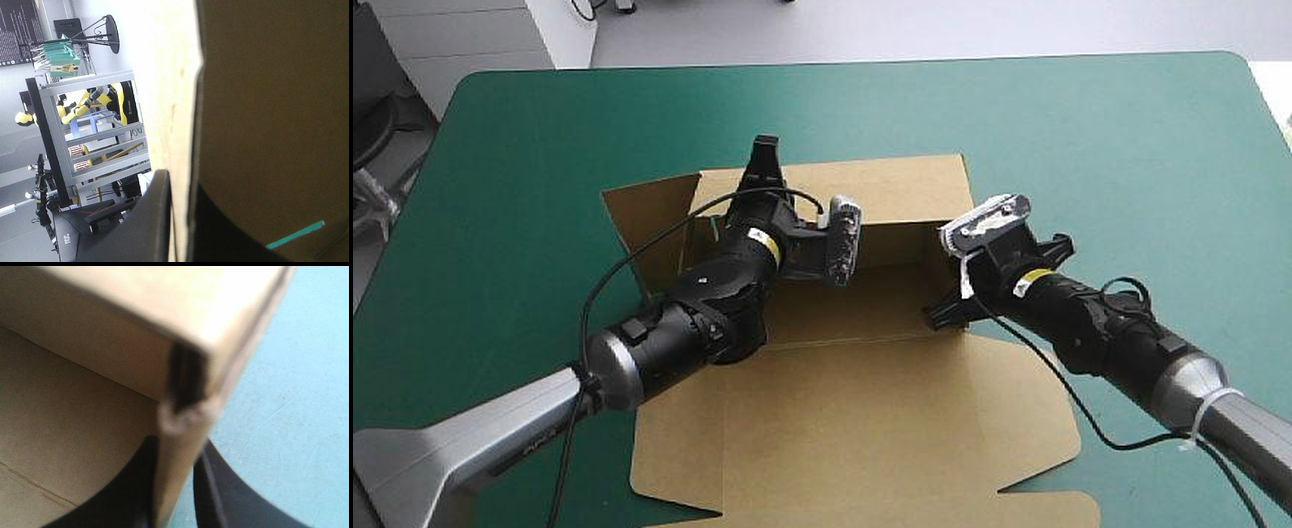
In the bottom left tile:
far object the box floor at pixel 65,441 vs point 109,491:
box floor at pixel 65,441
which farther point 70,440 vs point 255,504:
point 70,440
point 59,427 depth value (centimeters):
21.9
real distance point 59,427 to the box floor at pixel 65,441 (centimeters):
1.3
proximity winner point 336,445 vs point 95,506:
point 95,506
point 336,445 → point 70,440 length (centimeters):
22.3
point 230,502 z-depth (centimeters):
7.1
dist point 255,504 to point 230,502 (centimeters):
0.7
